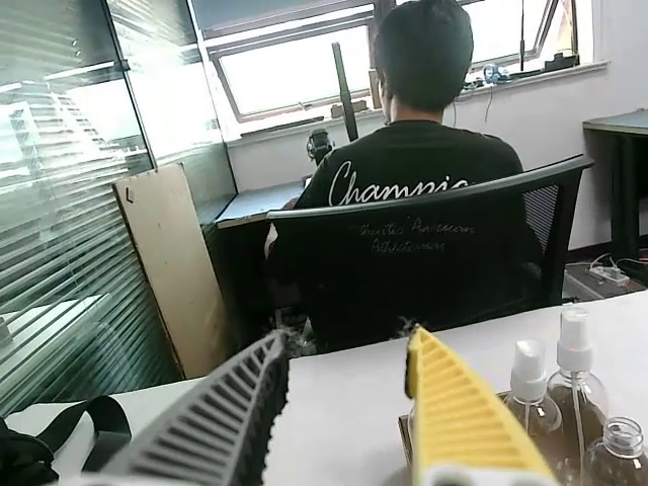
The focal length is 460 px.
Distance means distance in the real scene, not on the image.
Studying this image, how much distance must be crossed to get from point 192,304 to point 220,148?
85.7 centimetres

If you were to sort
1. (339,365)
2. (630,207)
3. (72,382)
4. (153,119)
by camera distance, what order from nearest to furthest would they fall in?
1. (339,365)
2. (72,382)
3. (153,119)
4. (630,207)

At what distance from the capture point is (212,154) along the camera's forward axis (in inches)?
74.62

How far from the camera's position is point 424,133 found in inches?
32.00

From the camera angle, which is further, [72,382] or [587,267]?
[587,267]

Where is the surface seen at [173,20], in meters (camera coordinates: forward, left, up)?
(1.739, 0.577, 0.848)

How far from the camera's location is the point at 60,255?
0.915 metres

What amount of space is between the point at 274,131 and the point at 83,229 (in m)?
1.375

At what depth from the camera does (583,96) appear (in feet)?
6.865

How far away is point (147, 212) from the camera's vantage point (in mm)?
1258

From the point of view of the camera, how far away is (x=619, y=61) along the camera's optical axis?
2.037 m

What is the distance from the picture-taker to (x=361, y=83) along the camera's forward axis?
2.197m

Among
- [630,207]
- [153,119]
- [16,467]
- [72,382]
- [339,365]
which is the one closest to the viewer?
[16,467]

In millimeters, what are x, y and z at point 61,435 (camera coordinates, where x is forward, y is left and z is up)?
(566, 328, -238)

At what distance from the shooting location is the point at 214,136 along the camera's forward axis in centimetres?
196.8

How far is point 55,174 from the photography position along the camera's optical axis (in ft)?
3.090

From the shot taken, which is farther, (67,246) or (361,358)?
(67,246)

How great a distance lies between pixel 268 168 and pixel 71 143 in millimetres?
1309

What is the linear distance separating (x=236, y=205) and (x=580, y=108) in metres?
1.635

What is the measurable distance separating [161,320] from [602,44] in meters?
2.146

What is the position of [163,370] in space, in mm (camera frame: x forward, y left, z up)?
(1206, 428, -332)

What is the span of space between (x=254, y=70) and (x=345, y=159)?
1.579 m

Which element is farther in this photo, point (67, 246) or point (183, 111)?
point (183, 111)
